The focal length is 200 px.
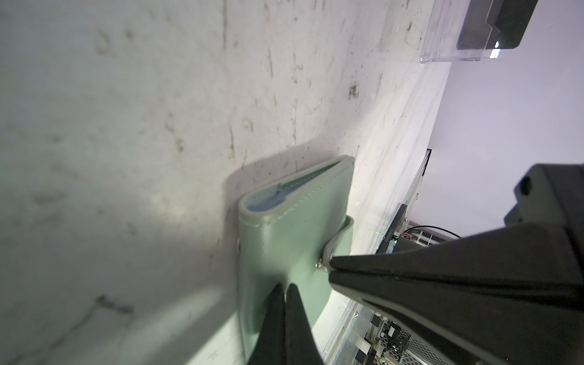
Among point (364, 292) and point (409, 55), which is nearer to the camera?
point (364, 292)

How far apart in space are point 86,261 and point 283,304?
0.062m

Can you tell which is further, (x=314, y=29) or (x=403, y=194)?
(x=403, y=194)

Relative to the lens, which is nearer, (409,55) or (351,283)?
(351,283)

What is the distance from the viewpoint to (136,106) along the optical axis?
0.129 ft

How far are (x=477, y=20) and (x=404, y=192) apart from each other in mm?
274

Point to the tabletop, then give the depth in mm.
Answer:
(126,126), 39 mm

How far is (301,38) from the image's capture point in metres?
0.065

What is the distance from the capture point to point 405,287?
0.296 feet

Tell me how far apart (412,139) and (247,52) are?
0.296 m

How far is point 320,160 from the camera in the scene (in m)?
0.096

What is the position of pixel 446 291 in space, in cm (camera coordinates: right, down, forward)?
(6.5, 4.2, 8.2)

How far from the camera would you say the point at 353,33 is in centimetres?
8.6

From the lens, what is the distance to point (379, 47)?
0.360 feet

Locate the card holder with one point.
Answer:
[284,220]

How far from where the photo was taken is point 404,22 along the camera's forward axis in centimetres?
12.6

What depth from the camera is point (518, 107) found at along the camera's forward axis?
419 millimetres

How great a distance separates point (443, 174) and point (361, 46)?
62.8 centimetres

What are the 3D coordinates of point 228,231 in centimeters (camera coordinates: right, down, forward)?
(-1.8, 1.5, 6.5)
